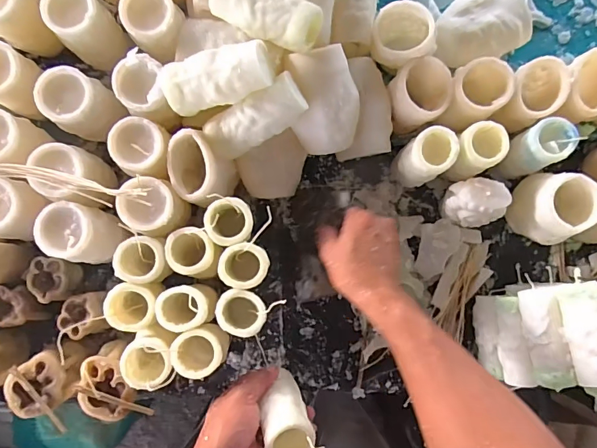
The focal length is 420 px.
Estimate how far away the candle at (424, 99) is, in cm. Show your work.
Edge pixels: (419, 58), (419, 128)
True size ≈ 8.6 cm
Size in pixels = 128 − 58 = 70 px
Depth = focal length × true size ÷ size in pixels = 420 × 8.6 ÷ 70 = 51.6 cm
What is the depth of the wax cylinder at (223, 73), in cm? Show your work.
Edge pixels: (161, 91), (271, 60)
True size ≈ 12.0 cm
Size in pixels = √((271 − 161)² + (91 − 60)²) = 114 px
Depth = focal length × true size ÷ size in pixels = 420 × 12.0 ÷ 114 = 44.2 cm
